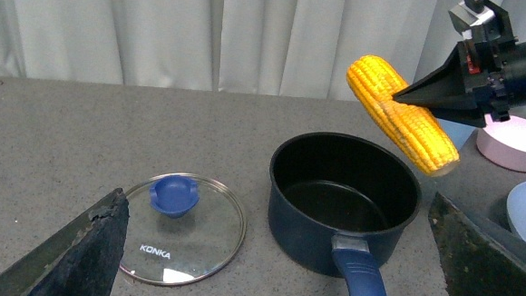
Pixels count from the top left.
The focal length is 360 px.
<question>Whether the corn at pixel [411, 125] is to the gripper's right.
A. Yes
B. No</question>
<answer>A. Yes</answer>
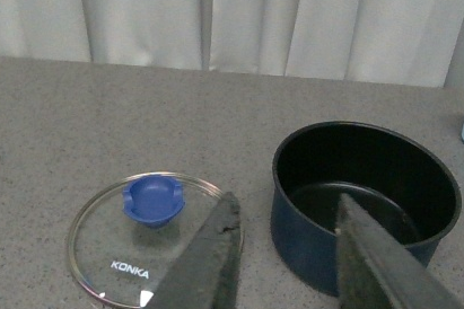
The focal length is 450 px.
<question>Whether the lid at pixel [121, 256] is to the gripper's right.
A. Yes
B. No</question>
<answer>B. No</answer>
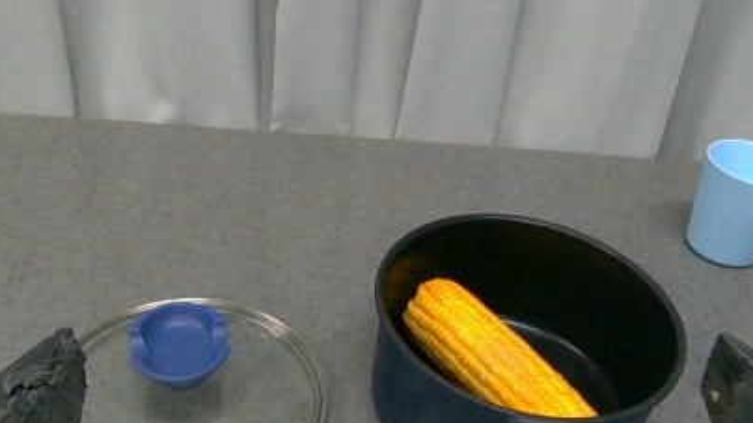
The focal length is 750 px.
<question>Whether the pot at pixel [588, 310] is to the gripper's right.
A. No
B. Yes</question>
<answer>B. Yes</answer>
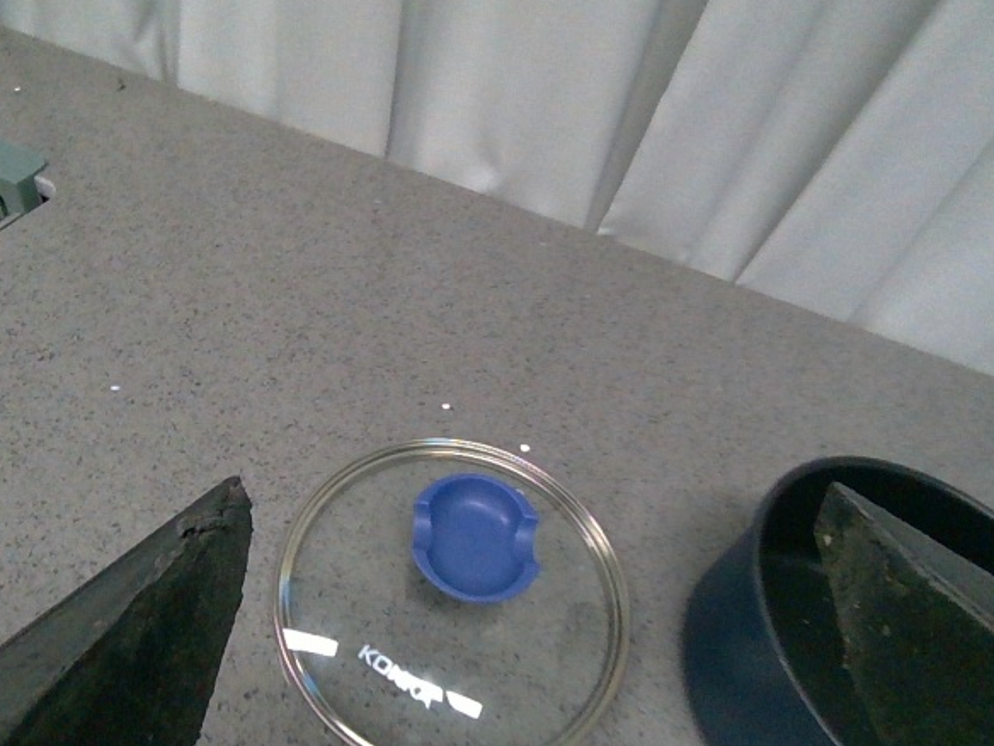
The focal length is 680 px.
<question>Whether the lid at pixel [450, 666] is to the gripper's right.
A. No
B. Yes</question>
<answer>A. No</answer>
